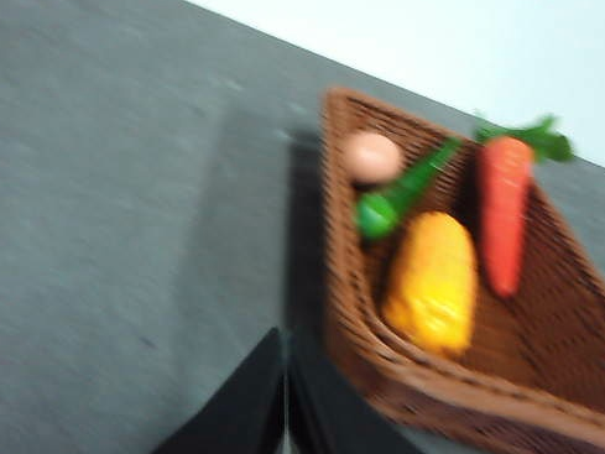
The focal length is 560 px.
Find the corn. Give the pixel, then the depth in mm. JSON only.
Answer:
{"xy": [432, 281], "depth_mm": 300}

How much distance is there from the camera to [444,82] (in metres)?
0.797

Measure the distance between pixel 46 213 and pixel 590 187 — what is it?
717mm

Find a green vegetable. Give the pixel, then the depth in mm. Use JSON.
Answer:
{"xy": [401, 193], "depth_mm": 409}

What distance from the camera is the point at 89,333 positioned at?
0.256m

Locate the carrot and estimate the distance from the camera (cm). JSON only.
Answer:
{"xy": [502, 214], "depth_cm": 43.2}

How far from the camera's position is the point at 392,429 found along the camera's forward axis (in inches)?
3.24

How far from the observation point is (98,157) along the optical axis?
362 mm

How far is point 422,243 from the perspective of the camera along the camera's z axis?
0.342 metres

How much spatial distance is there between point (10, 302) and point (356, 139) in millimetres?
276

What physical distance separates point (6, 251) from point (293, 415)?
21.7cm

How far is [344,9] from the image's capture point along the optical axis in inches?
28.45

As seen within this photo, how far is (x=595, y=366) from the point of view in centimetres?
33.3

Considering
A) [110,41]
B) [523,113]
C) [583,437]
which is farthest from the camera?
[523,113]

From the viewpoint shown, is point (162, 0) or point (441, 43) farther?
point (441, 43)

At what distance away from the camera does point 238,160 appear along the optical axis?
0.435 m

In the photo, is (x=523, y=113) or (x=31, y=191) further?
(x=523, y=113)

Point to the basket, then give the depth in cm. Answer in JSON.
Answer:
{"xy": [474, 406], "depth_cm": 23.3}

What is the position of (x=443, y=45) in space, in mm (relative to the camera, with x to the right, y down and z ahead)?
(191, -247, 762)

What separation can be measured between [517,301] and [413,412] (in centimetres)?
16.7

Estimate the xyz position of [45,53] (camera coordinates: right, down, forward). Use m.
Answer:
(-0.205, -0.138, 0.440)
